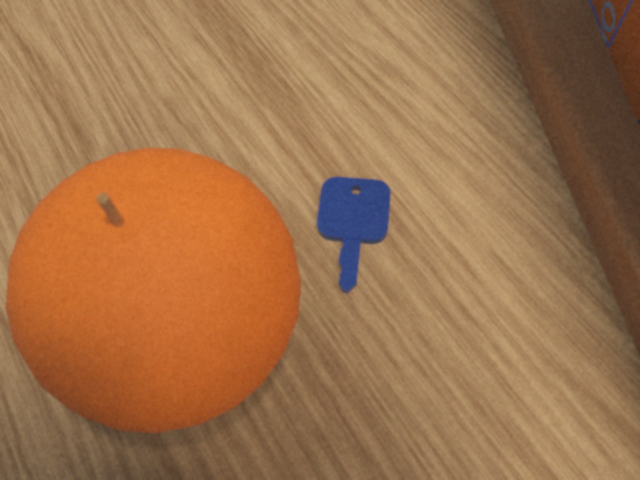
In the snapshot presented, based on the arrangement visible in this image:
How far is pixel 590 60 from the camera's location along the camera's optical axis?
0.220m

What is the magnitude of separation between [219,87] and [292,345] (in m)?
0.116

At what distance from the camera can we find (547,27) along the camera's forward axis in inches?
9.02

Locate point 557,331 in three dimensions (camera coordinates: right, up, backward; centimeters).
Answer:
(7.6, -2.9, -18.8)

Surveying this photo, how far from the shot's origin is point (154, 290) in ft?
0.415

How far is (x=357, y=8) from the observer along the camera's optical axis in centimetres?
26.4

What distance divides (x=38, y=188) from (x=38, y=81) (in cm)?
5.6

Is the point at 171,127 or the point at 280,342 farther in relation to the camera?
the point at 171,127

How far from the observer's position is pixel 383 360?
0.609 ft

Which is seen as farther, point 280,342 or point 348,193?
point 348,193

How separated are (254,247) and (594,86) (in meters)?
0.149

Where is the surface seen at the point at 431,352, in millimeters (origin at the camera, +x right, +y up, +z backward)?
(35, -36, -186)

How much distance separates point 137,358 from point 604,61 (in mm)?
196

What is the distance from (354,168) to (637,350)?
0.113 metres

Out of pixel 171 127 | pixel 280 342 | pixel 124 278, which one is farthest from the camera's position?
pixel 171 127

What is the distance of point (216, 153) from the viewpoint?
22.8cm

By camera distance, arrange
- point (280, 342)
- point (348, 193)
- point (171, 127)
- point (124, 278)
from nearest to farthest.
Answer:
point (124, 278) → point (280, 342) → point (348, 193) → point (171, 127)

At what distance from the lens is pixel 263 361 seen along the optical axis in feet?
0.476

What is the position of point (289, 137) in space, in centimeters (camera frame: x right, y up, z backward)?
(-1.2, 4.0, -23.0)

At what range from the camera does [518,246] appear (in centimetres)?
20.3

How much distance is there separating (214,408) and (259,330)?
24 millimetres

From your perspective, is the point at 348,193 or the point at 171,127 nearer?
the point at 348,193

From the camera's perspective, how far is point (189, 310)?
128 mm
